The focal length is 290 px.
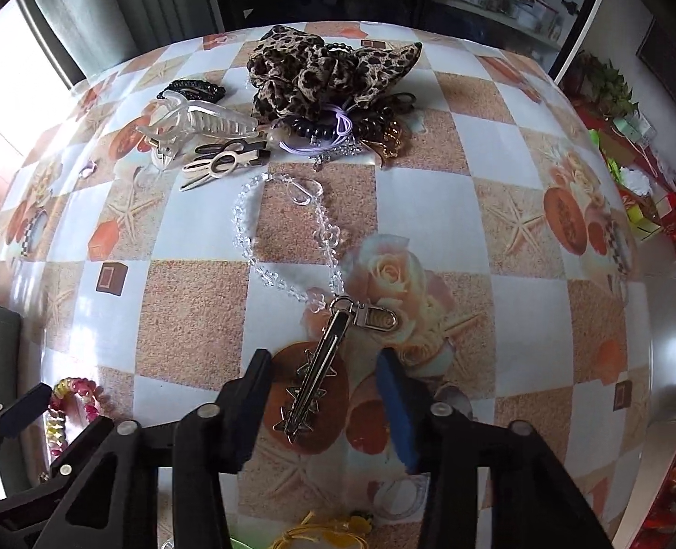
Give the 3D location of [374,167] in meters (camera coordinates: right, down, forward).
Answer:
(0.023, -0.064, 0.162)

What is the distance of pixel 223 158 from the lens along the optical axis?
6.17 inches

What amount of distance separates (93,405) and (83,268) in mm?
92

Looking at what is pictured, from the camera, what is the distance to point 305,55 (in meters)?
0.148

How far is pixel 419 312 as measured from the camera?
135 mm

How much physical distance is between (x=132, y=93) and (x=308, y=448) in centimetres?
36.2

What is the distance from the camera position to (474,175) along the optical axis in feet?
0.537

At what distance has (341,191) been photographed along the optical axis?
156 millimetres

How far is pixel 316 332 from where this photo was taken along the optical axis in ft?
0.428

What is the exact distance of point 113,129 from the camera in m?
0.182

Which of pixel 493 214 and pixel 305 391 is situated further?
pixel 493 214

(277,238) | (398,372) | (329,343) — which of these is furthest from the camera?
(277,238)

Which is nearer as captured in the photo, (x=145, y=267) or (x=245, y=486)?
(x=245, y=486)

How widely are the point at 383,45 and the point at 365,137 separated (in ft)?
0.555

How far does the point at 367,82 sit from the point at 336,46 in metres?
0.052

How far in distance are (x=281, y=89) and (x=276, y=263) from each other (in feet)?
0.340

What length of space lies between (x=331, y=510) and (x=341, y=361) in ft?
0.254

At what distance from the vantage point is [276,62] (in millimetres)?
141

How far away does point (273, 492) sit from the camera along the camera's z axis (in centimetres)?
10.4

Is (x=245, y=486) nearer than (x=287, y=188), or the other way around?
(x=245, y=486)

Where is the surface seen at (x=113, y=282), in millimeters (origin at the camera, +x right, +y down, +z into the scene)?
(-136, 4, 134)

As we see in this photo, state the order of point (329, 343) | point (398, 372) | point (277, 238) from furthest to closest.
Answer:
point (277, 238), point (329, 343), point (398, 372)

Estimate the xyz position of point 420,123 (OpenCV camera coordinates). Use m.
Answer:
(0.060, -0.108, 0.178)
